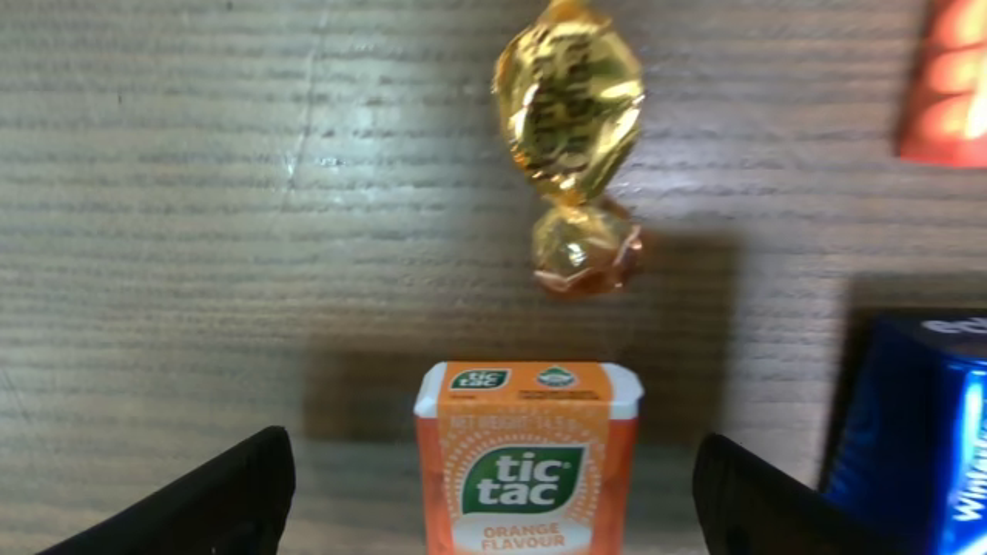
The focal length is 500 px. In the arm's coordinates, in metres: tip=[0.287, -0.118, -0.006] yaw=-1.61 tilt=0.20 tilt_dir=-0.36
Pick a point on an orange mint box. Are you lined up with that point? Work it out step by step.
Orange mint box: pixel (526, 460)
Where the gripper would land: (484, 463)
Error right in the image ≈ 0.008 m
Error up in the image ≈ 0.008 m
Image right, in the arm's axes = (cos(yaw), sin(yaw)) = (cos(-1.61), sin(-1.61)) = (-0.039, -0.999)
Image up, in the arm's axes = (-sin(yaw), cos(yaw)) = (0.999, -0.039)
Move = error right × image right + error up × image up = 0.008 × (-0.039, -0.999) + 0.008 × (0.999, -0.039) = (0.008, -0.008) m
Goal = tip + move = (0.287, -0.118) + (0.008, -0.008) = (0.295, -0.126) m
Length of the move = √(0.008² + (-0.008)²) = 0.011 m
Lined up (within 0.02 m)? 0.011 < 0.02, so yes
